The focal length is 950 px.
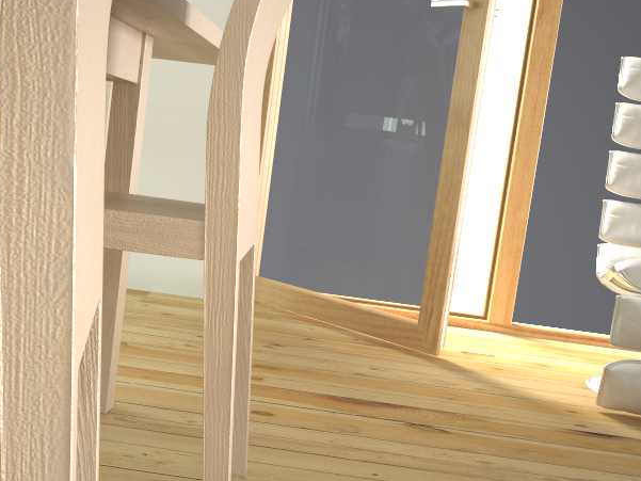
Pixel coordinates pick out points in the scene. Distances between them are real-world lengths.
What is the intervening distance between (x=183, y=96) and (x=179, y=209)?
1.95 meters

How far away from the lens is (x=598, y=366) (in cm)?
301

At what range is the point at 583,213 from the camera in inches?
133

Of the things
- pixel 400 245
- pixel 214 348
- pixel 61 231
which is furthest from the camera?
pixel 400 245

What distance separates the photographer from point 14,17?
51 cm

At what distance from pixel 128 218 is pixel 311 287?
195 cm

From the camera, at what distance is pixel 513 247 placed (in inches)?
133

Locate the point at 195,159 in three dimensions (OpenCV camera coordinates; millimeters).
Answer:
(-429, -278, 3237)

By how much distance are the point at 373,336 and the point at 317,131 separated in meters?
0.71

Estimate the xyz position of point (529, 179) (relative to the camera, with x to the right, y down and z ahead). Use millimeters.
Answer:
(728, -211, 3359)

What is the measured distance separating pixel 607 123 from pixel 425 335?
1.14 metres

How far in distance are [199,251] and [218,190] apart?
8 centimetres

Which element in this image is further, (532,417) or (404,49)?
(404,49)

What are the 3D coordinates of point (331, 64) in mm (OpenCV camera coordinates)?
(33, -570, 3091)

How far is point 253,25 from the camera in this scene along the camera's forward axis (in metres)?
1.17

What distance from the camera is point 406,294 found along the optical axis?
9.30ft

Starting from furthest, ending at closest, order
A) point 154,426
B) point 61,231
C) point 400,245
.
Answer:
point 400,245, point 154,426, point 61,231

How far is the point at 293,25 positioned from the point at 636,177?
1212 mm

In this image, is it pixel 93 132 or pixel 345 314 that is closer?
pixel 93 132

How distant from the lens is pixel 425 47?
282 centimetres

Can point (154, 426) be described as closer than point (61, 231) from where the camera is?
No

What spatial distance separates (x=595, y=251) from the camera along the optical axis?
340 centimetres

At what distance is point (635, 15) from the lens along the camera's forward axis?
10.9 ft
